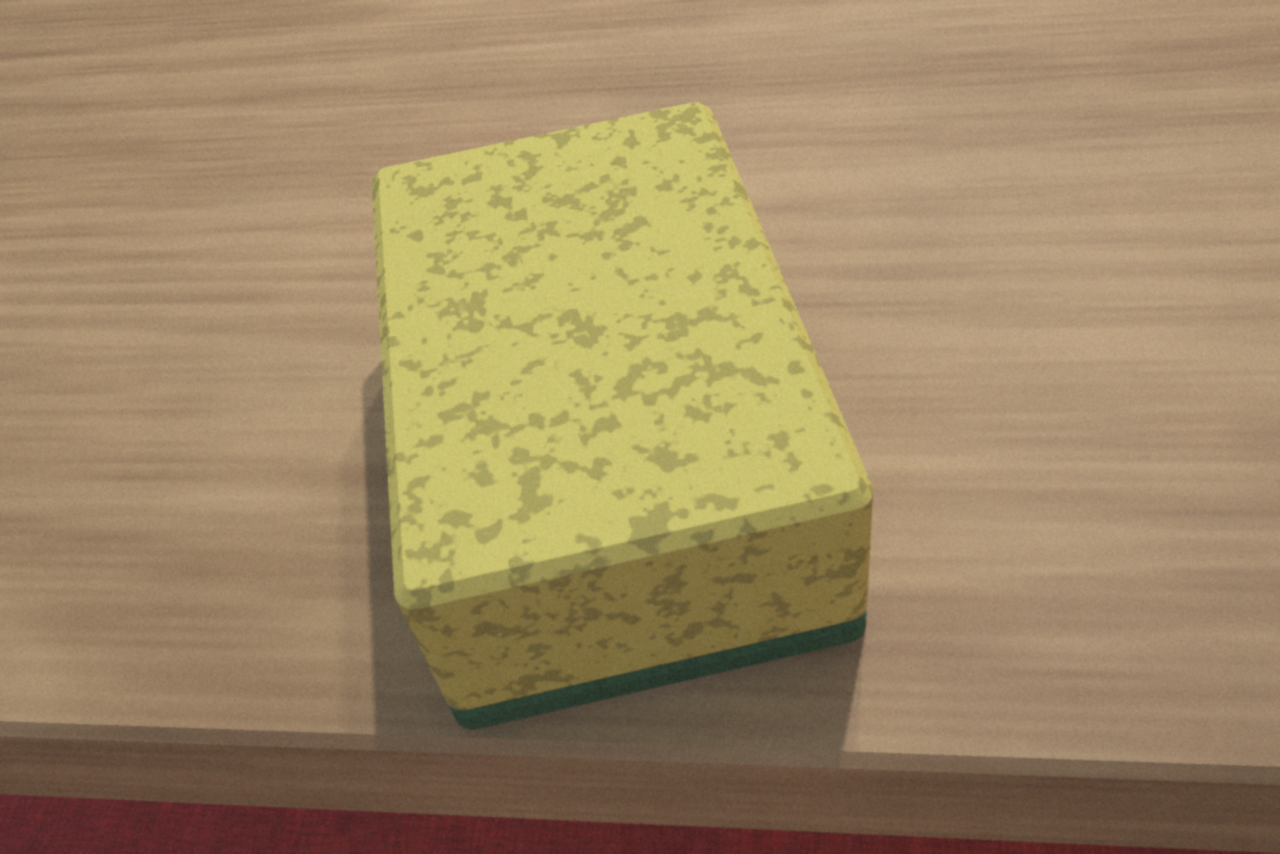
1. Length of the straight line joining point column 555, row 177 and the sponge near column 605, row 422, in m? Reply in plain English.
Roughly 0.067 metres.
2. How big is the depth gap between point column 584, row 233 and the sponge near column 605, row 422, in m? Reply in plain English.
Estimated 0.032 metres.
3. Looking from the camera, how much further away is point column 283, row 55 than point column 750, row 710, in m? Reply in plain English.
Just about 0.164 metres.
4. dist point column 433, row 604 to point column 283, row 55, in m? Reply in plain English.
Roughly 0.249 metres.
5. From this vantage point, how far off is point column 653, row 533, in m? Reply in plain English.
That's 0.169 metres.
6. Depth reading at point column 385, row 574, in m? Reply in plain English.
Somewhere near 0.220 metres.
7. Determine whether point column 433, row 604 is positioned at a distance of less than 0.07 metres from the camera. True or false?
false
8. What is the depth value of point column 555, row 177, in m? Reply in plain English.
It's roughly 0.230 metres from the lens.
